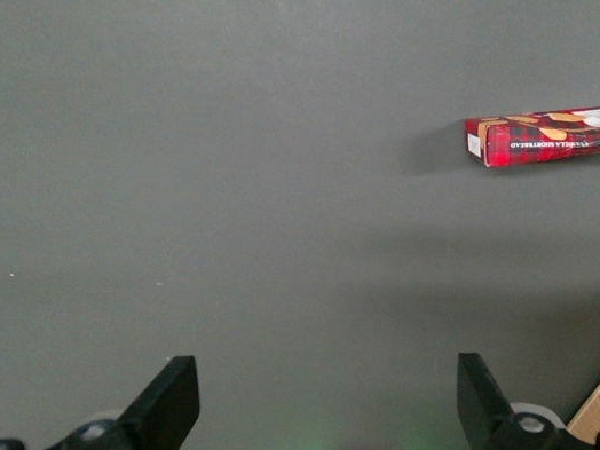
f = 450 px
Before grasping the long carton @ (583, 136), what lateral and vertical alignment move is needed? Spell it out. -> Right nine inches, up three inches
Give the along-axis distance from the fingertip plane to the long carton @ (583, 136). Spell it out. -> Eleven inches
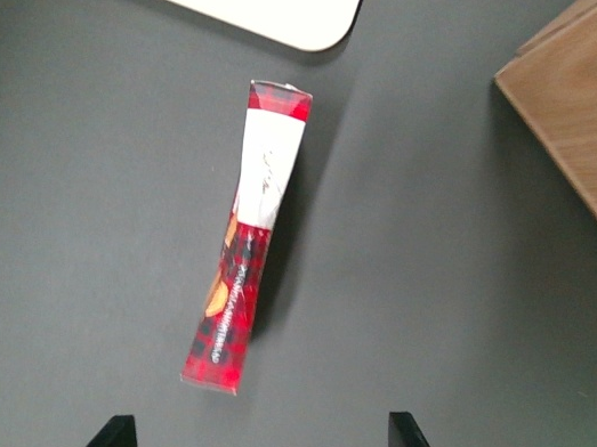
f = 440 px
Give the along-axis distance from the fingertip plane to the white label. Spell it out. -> Five inches
